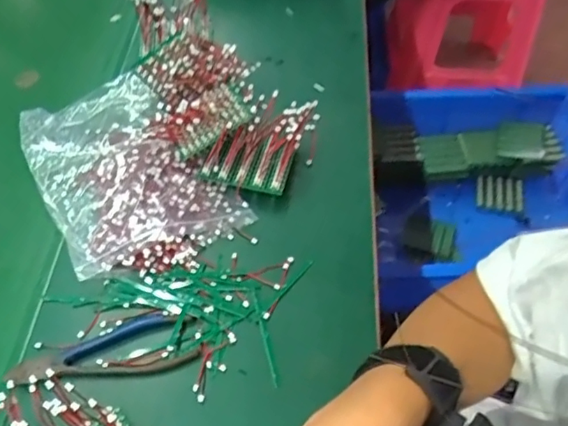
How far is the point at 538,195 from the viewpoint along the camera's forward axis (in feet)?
3.51

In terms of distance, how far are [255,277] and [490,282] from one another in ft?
0.67

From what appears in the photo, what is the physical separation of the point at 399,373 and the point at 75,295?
11.76 inches

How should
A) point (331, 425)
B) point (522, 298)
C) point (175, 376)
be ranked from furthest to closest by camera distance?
1. point (175, 376)
2. point (522, 298)
3. point (331, 425)

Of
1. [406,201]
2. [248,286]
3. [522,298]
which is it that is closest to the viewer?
[522,298]

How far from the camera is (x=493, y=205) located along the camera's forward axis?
106.9 cm

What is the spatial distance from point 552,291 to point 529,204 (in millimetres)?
771

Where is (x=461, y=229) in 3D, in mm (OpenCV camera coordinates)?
(331, 31, 1030)

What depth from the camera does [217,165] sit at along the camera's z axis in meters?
0.54

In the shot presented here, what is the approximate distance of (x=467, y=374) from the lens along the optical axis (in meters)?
0.40

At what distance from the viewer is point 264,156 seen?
1.850 feet

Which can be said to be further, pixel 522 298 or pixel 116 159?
pixel 116 159

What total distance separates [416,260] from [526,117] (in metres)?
0.39

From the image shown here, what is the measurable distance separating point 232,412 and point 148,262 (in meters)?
0.15

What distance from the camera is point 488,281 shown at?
0.39 metres

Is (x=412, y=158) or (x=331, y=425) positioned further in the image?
(x=412, y=158)

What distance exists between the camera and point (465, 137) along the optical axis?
106.9 cm

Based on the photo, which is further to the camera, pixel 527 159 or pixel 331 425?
pixel 527 159

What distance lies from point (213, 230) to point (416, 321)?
0.698 feet

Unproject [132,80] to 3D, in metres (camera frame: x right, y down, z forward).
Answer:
(-0.172, -0.150, 0.627)

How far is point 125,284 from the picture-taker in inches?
19.22

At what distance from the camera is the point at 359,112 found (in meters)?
0.65

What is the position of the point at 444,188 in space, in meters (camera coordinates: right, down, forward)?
(0.306, -0.046, 1.054)
